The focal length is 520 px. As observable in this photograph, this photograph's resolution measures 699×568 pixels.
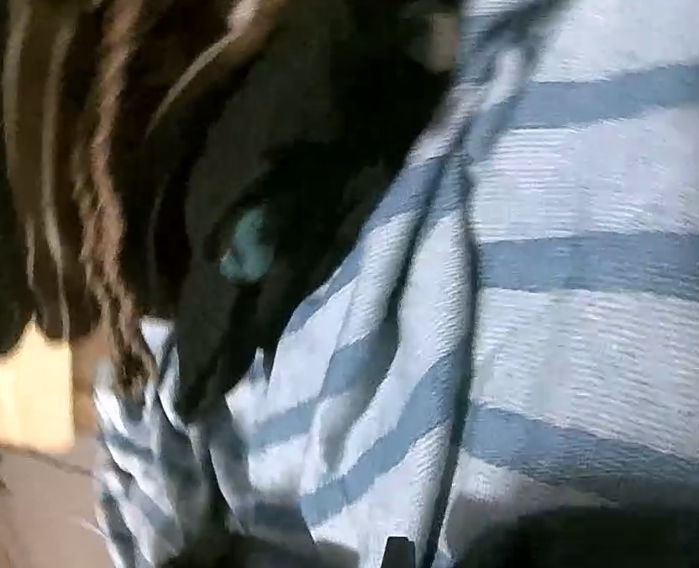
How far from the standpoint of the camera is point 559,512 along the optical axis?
0.09 metres

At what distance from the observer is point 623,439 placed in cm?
8.2

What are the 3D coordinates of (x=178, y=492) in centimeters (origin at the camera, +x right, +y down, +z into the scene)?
(-8.4, 9.3, 22.2)

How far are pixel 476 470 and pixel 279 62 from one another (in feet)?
0.34

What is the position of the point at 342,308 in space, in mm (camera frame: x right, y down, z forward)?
(-2, 7, 144)

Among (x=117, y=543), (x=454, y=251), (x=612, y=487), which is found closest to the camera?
(x=612, y=487)

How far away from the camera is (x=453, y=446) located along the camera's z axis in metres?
0.11

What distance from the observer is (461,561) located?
0.11 m

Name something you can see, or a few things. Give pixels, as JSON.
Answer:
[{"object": "brown knit", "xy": [100, 83]}]

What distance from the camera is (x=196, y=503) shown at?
0.22 metres

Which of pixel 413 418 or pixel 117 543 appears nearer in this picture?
pixel 413 418

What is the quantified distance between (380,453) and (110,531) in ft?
0.81

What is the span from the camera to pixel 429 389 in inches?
4.56

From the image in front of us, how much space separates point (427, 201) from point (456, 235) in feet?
0.04

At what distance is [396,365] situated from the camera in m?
0.13

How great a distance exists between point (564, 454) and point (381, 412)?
0.173 feet

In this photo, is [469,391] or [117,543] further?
[117,543]

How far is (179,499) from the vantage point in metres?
0.22
